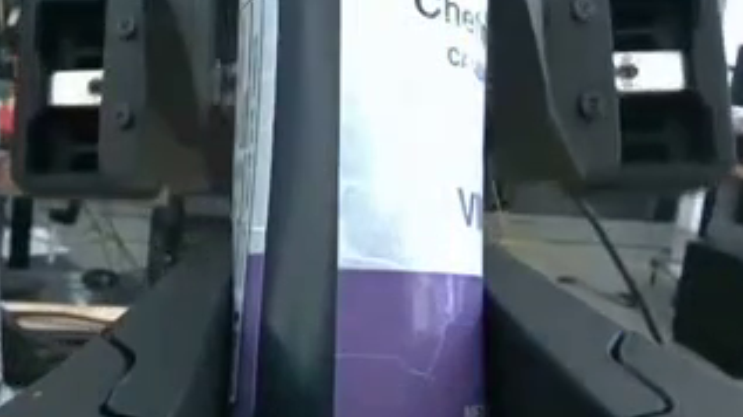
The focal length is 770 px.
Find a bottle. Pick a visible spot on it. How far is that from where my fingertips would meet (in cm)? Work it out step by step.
Where the fingertips would meet: at (355, 277), depth ~ 10.9 cm
Bottle: at (357, 387), depth ~ 7.7 cm
Forward = object depth - fingertip depth = 7.7 - 10.9 = -3.2 cm
Right of the fingertips ~ -0.3 cm
Down from the fingertips ~ 0.6 cm
Straight-line distance = sqrt(forward**2 + right**2 + down**2) = sqrt((-3.2)**2 + (-0.3)**2 + 0.6**2) = 3.3 cm
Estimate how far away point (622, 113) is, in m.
0.189
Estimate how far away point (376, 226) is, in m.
0.079
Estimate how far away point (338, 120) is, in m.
0.082
